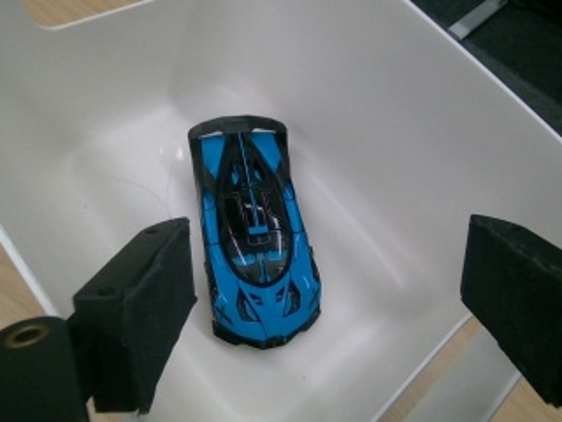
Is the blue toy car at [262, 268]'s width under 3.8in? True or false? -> true
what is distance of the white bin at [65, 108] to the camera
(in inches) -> about 9.9in
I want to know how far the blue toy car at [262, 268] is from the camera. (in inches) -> about 9.0in
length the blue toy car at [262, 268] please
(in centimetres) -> about 15.3cm
